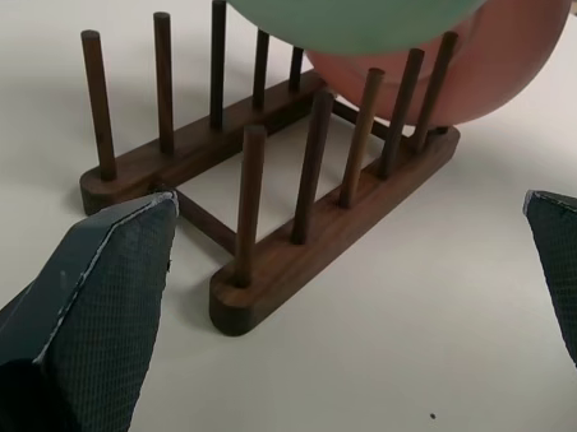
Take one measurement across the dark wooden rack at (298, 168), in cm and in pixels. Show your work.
True size ≈ 20.1 cm
Opposite edges: (96, 167), (437, 170)
Size in the image = √((437 − 96)² + (170 − 167)²) = 341 px
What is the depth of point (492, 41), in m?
0.271
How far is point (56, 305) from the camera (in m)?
0.061
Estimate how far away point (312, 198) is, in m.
0.223
